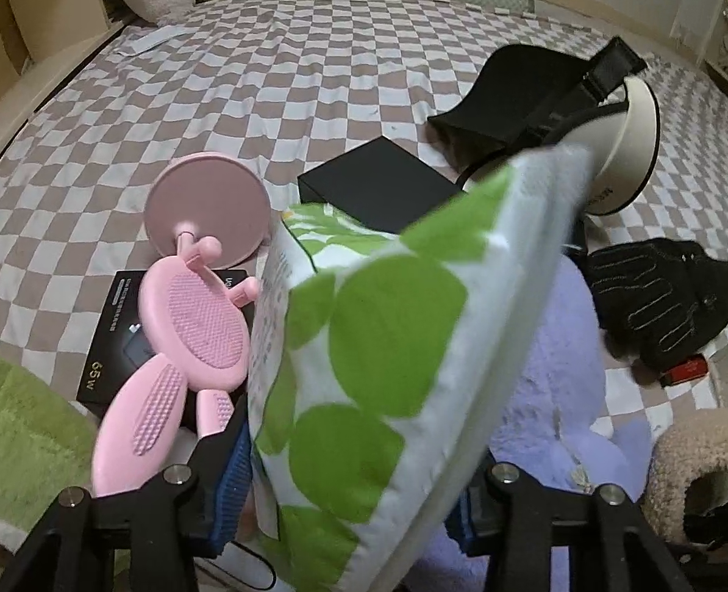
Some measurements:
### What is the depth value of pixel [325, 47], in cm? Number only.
49.8

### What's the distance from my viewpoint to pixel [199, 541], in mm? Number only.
61

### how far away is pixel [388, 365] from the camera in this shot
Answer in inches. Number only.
2.5

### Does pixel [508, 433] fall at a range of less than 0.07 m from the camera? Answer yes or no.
no

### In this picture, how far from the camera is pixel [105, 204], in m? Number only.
0.296

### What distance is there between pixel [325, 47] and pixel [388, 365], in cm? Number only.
59.7

